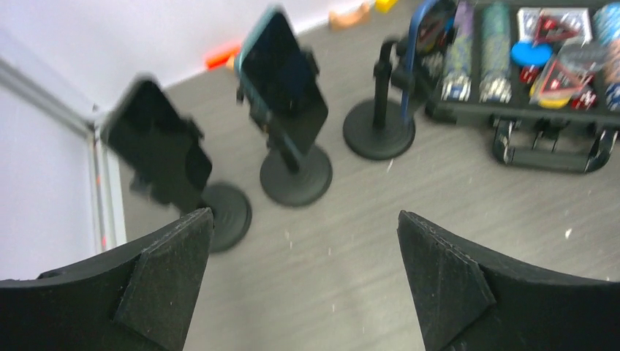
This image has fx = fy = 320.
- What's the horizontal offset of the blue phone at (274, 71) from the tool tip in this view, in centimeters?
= 2.7 to the left
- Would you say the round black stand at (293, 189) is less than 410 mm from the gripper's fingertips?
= yes
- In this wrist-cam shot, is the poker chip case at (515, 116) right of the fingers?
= yes
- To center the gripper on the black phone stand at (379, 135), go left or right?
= right
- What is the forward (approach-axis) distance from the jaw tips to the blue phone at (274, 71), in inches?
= 6.5
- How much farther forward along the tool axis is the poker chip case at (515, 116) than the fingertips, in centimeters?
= 25.5
